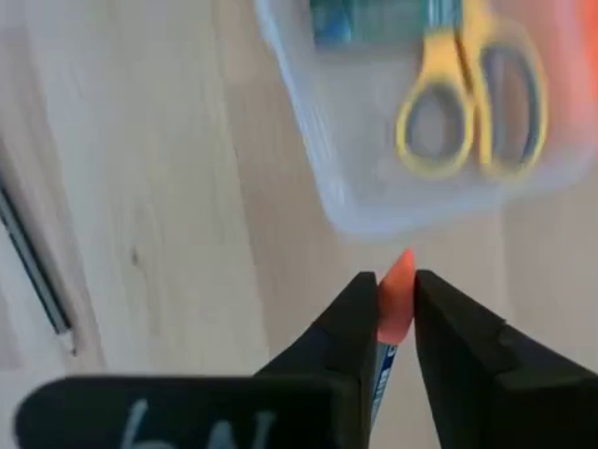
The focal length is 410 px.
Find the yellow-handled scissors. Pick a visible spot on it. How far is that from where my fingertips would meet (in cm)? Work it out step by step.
Where the fingertips would meet: pixel (389, 300), depth: about 10.9 cm
Yellow-handled scissors: pixel (462, 50), depth: about 20.0 cm
Forward = object depth - fingertip depth = 20.0 - 10.9 = 9.1 cm
Right of the fingertips: about 4.5 cm
Down from the fingertips: about -10.6 cm
Total distance = sqrt(forward^2 + right^2 + down^2) = sqrt(9.1^2 + 4.5^2 + (-10.6)^2) = 14.7 cm
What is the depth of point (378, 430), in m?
0.246
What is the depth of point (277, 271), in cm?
23.1
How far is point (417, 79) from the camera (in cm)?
20.8
